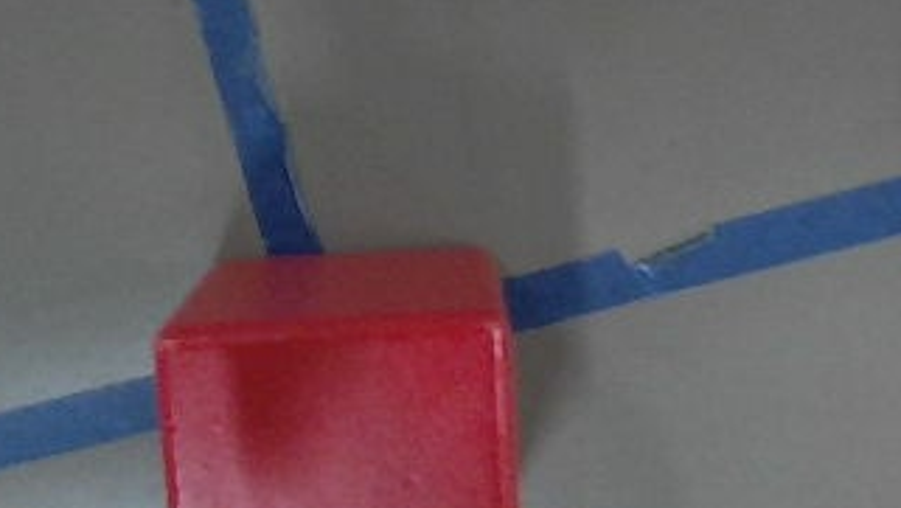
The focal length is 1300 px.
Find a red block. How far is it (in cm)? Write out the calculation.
Pixel: (338, 388)
Opposite edges: (167, 462), (515, 447)
Apparent size = √((515 - 167)² + (462 - 447)²) = 348 px
True size ≈ 4.8 cm
Distance from the camera = focal length · true size / apparent size = 1300 · 4.8 / 348 = 17.9 cm
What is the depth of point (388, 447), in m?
0.18
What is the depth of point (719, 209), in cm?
22.2
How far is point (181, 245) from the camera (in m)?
0.23
